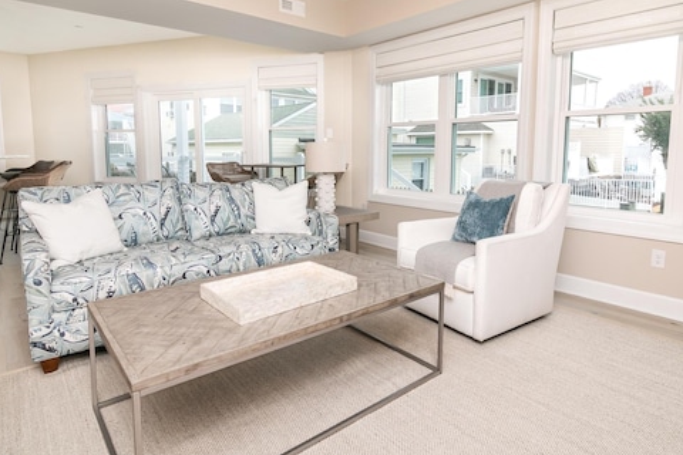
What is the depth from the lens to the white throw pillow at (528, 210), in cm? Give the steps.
Edge pixels: (532, 182), (525, 231)
Physical span across the line of sight ≈ 33.6 cm
Span in pixels = sqrt((532 - 525)^2 + (231 - 182)^2) = 49 px
Focal length ≈ 410 px
Depth = focal length * physical span / span in pixels = 410 * 33.6 / 49 = 281.1 cm
